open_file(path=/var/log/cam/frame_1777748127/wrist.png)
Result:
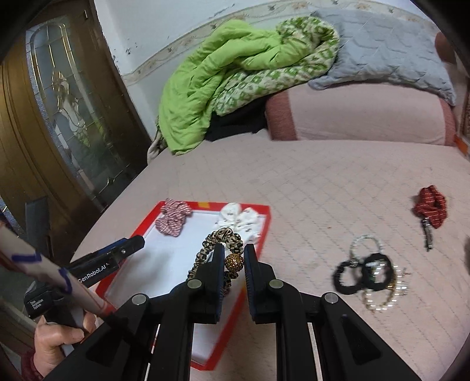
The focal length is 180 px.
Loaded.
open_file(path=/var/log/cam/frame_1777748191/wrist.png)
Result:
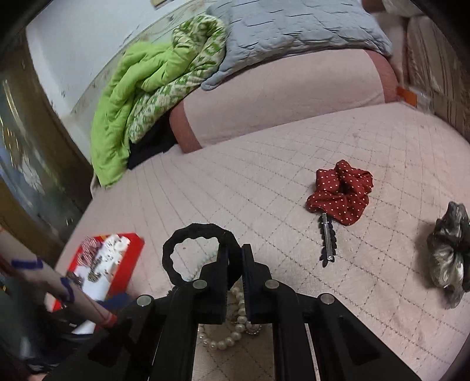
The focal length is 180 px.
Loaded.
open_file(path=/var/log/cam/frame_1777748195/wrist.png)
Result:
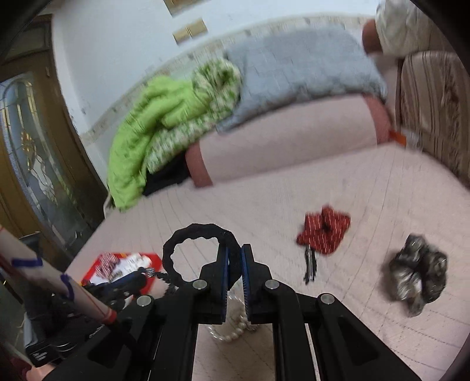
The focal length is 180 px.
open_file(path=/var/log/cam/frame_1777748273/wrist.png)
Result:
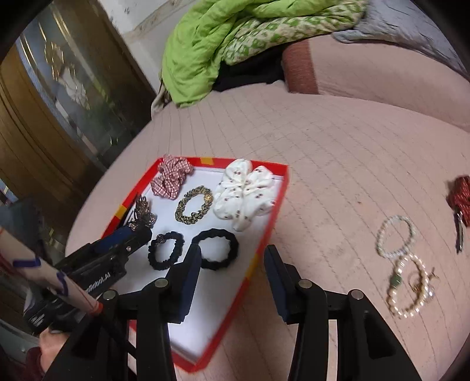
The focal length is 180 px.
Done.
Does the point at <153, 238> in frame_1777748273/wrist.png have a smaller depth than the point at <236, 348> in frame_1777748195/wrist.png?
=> no
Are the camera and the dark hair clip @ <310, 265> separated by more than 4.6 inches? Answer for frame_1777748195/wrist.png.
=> yes
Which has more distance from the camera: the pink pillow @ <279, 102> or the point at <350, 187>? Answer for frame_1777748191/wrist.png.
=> the pink pillow @ <279, 102>
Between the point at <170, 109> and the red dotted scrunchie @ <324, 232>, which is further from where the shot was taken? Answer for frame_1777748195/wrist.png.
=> the point at <170, 109>
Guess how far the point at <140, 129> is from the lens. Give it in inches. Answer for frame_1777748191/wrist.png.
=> approximately 22.8 inches
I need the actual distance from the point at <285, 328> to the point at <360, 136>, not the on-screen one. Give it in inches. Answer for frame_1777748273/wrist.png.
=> approximately 12.7 inches
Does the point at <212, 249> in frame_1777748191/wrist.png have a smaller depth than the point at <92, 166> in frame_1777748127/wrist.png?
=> yes
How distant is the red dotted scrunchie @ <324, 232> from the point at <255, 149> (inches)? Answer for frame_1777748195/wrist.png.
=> approximately 15.6 inches
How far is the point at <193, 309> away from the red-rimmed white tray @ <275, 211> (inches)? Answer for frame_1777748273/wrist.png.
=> approximately 5.8 inches
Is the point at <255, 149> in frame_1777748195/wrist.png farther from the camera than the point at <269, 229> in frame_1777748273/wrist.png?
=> yes
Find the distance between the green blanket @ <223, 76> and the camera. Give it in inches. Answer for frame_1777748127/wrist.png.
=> approximately 23.4 inches
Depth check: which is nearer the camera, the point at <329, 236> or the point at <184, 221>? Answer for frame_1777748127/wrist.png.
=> the point at <329, 236>
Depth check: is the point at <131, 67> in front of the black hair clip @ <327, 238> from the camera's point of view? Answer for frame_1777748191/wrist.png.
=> no
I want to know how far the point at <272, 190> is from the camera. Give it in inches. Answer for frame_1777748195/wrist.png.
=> approximately 18.5 inches
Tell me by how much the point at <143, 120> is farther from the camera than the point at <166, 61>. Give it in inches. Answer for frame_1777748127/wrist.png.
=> approximately 10.7 inches
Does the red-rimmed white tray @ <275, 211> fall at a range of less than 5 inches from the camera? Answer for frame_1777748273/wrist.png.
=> no
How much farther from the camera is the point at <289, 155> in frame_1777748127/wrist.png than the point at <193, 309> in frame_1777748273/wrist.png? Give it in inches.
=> 11.7 inches
